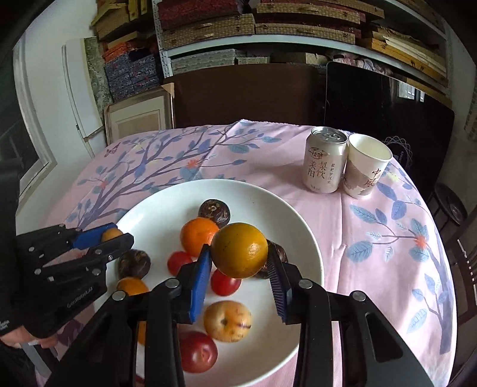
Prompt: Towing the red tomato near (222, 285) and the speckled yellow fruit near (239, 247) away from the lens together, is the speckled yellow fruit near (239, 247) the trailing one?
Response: yes

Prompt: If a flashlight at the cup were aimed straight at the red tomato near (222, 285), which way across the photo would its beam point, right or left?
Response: left

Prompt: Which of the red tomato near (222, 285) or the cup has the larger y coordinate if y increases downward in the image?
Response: the red tomato

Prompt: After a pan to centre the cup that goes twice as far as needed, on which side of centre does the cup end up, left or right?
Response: left

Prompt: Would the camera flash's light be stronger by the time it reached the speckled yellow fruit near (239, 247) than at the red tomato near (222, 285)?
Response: yes

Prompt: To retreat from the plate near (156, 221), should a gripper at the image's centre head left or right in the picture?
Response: right

